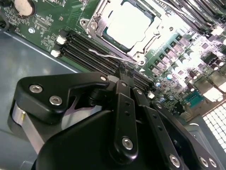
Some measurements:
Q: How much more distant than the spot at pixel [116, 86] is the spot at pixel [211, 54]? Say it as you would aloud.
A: Three inches
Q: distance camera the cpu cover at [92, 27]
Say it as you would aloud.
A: Seven inches
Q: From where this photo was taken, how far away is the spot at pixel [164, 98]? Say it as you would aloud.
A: Nine inches
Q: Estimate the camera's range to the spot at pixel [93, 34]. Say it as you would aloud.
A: Seven inches
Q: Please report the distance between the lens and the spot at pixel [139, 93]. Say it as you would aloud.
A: Five inches
